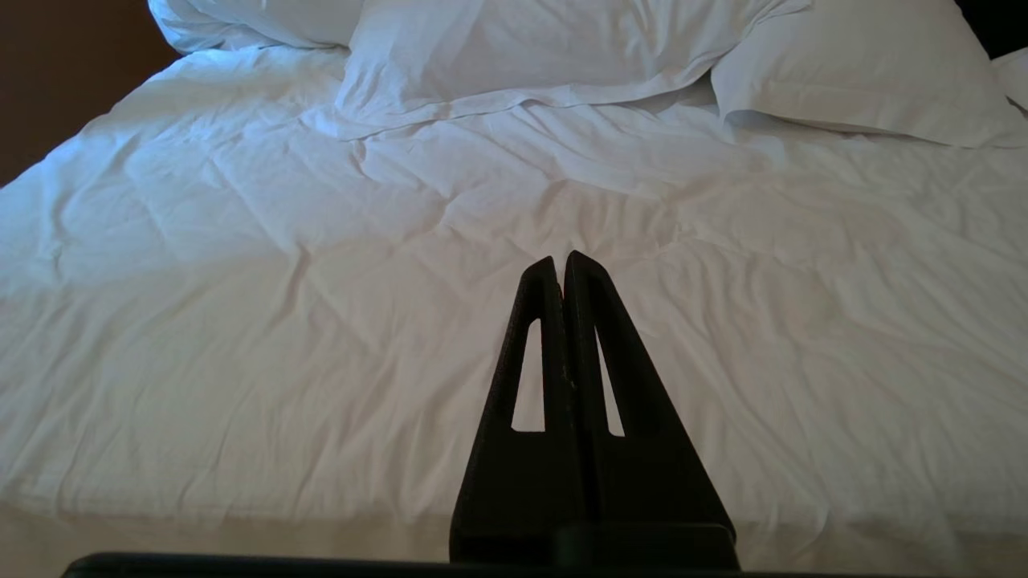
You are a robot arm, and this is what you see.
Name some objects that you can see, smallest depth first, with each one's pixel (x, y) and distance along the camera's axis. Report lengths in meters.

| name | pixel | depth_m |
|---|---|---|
| white pillow | [916, 68] | 0.741 |
| white pillow | [411, 61] | 0.846 |

